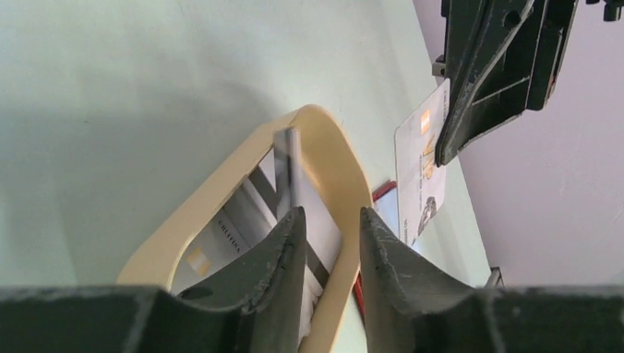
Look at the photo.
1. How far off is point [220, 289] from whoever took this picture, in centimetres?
7.6
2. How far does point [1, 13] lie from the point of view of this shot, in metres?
0.160
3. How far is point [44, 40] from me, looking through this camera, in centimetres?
17.1
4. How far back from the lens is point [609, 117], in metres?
0.697
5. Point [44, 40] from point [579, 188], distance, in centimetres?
84.9
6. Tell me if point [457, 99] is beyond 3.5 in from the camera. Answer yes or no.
Yes
